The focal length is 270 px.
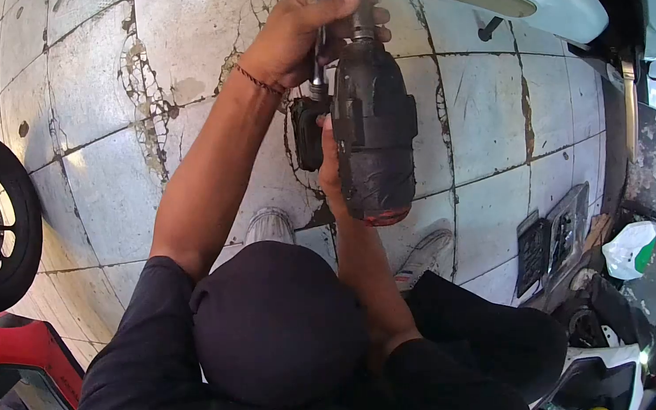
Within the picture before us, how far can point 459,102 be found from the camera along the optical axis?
530mm

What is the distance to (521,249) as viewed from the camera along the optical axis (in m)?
0.705

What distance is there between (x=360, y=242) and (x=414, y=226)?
0.311 metres

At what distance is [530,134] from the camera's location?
598mm

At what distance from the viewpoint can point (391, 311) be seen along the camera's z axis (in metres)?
0.330

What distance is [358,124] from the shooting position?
20.3 cm

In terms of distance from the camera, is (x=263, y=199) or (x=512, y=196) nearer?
(x=263, y=199)

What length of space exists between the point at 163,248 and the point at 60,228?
1.804 ft

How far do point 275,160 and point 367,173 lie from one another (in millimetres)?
316

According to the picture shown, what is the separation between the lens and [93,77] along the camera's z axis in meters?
0.370

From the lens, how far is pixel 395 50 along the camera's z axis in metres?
0.467

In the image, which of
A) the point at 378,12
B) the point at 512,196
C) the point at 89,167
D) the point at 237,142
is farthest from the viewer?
the point at 512,196

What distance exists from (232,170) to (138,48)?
0.405 metres

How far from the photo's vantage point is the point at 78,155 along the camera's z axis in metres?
0.419

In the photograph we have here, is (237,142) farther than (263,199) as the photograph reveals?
No

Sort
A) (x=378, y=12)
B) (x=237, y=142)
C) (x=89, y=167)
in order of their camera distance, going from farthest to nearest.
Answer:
(x=89, y=167) > (x=237, y=142) > (x=378, y=12)

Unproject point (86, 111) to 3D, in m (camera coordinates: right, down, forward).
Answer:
(-0.528, -0.194, 0.392)

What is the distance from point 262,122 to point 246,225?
0.303 m

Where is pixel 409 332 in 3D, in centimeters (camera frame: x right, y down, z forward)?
(11.3, 17.3, 32.7)

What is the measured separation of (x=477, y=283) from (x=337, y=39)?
76.5 centimetres

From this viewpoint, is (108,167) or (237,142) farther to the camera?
(108,167)

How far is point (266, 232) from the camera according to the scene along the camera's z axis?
0.505 m

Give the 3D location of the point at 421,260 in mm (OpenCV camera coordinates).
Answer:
(214, 129, 591)
